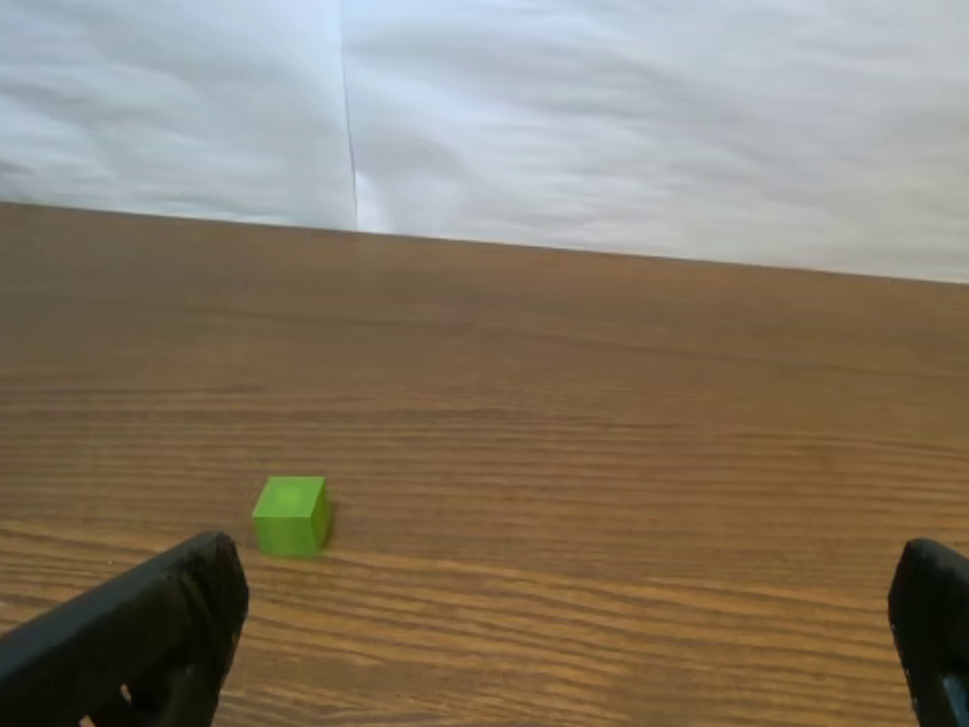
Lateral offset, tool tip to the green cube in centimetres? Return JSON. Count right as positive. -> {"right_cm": -12.7}
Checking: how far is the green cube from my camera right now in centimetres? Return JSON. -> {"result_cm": 30.0}
